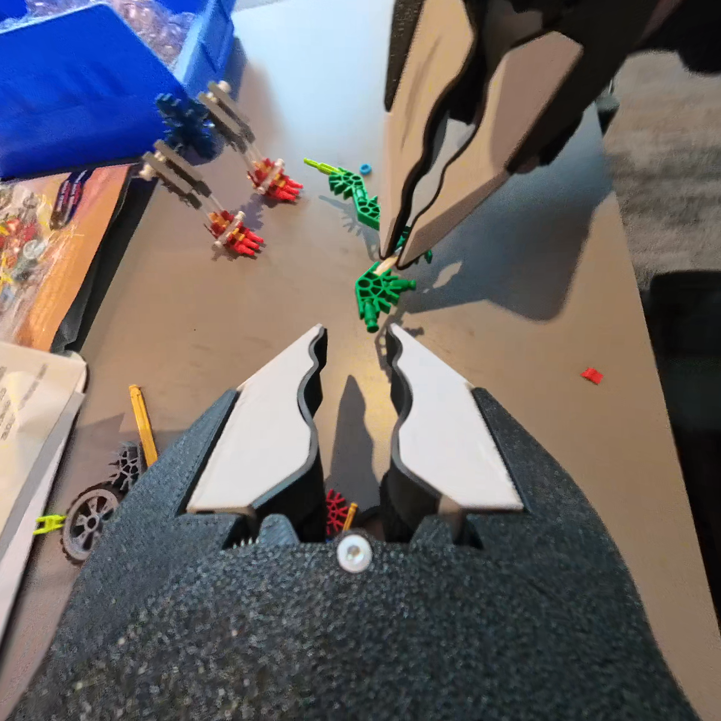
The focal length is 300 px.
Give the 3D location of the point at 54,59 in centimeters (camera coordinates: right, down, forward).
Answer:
(-23.2, -22.8, 22.9)

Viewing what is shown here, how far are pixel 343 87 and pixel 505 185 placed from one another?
0.194 metres

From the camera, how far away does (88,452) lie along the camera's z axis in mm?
209

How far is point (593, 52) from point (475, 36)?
0.043 metres

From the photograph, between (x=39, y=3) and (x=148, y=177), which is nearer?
(x=148, y=177)

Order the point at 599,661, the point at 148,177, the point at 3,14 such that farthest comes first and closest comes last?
the point at 3,14 → the point at 148,177 → the point at 599,661

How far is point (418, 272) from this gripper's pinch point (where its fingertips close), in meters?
0.085

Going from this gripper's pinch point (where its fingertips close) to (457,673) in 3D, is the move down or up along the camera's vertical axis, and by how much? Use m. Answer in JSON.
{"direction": "down", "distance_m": 0.056}

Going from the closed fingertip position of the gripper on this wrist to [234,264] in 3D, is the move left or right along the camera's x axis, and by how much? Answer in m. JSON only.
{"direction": "left", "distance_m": 0.101}

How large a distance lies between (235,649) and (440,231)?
0.533 ft

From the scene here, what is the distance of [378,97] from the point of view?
0.908ft

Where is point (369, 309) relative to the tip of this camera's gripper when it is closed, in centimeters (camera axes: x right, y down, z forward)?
(0.4, -0.9, -0.5)

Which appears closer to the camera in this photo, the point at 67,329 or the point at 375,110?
the point at 67,329

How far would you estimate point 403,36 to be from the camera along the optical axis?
12.7 cm

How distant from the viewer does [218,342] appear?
22.1cm

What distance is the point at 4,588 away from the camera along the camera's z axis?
0.183m

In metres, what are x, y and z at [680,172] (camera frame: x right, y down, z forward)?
(1.058, -0.621, 0.999)

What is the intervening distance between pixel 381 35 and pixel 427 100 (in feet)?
0.912

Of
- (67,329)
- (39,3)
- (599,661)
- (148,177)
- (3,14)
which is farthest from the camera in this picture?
(3,14)

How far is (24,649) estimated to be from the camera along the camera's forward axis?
17.4 cm

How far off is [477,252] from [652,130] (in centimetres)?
148.9

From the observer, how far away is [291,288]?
225mm

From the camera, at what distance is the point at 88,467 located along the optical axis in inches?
8.09

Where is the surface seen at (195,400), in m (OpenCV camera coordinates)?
(-0.114, 0.027, 0.209)

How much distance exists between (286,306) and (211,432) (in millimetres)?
154

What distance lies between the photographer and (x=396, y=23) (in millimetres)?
126

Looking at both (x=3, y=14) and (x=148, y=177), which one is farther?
(x=3, y=14)
